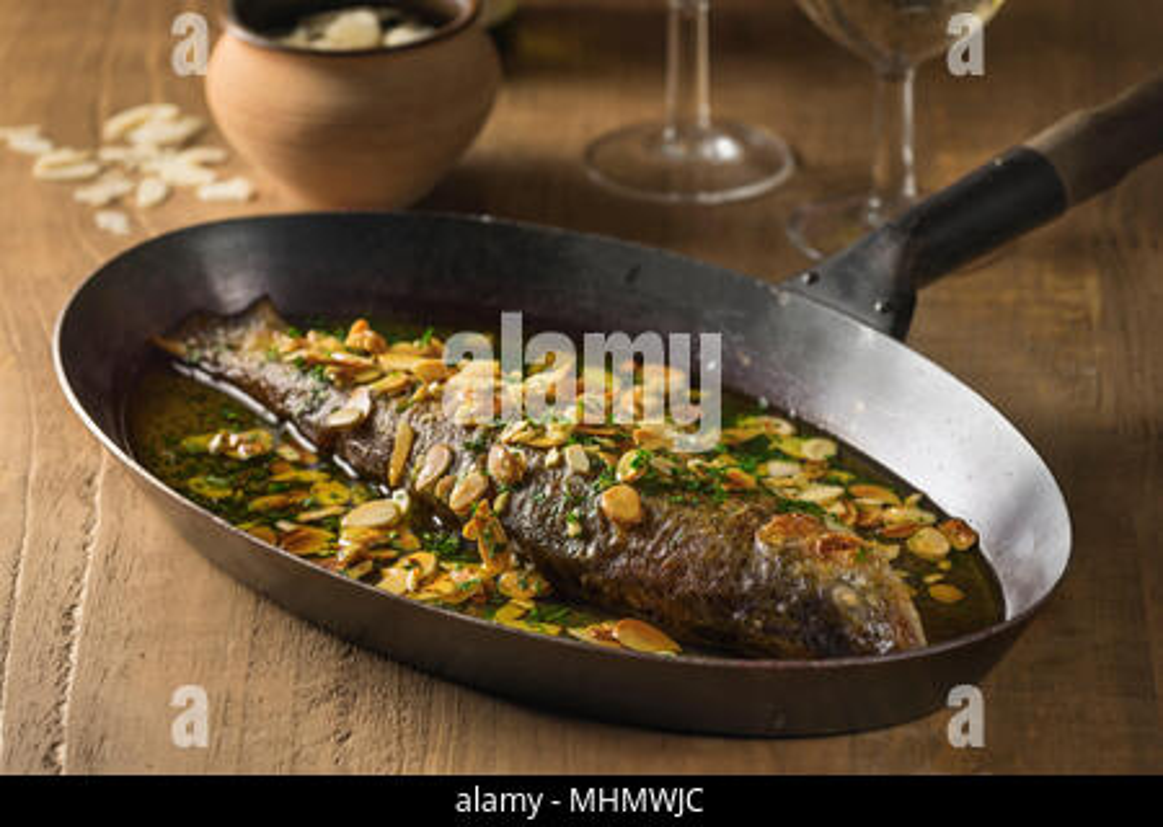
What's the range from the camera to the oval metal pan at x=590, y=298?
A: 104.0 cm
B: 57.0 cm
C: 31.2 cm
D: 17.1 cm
A
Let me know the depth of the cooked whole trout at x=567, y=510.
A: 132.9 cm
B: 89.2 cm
B
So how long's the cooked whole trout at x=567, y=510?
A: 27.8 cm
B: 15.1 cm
A
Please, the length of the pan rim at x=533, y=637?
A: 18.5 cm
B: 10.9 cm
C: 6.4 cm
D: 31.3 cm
D
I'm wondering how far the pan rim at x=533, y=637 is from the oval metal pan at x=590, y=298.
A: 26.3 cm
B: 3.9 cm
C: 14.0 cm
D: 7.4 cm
A
